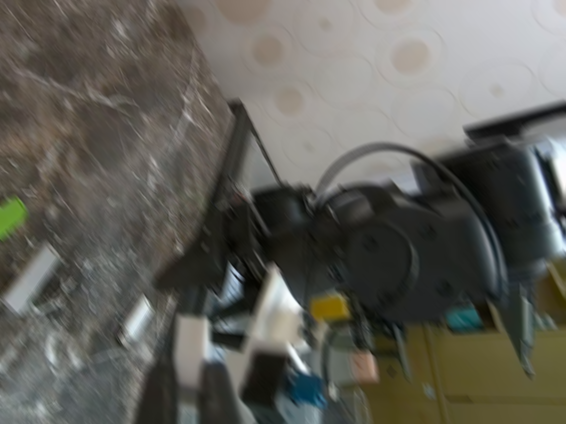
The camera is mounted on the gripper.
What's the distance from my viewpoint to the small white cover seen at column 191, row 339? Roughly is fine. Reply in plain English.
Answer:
About 96 mm.
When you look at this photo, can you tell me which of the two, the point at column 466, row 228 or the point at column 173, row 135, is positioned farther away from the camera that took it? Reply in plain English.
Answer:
The point at column 173, row 135 is the farther one.
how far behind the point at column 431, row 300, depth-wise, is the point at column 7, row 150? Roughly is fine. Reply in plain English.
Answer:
That's about 36 mm.
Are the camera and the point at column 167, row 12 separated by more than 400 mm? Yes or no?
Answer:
Yes
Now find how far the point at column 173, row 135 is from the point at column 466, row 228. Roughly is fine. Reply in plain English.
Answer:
Straight line: 394 mm.
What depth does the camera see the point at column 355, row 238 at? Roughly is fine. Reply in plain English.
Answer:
I'd say 236 mm.
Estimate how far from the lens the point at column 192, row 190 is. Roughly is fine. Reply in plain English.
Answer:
Somewhere near 543 mm.
